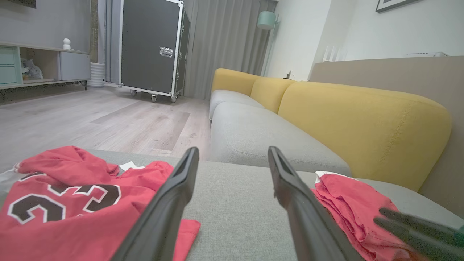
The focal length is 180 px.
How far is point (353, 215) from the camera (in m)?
0.266
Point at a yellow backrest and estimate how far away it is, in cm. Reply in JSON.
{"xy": [382, 127], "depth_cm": 68.7}
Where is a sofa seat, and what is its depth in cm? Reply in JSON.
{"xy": [248, 129], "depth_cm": 83.2}
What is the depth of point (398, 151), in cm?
66.0
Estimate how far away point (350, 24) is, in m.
1.673
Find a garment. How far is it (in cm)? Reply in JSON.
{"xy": [73, 208], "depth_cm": 18.2}
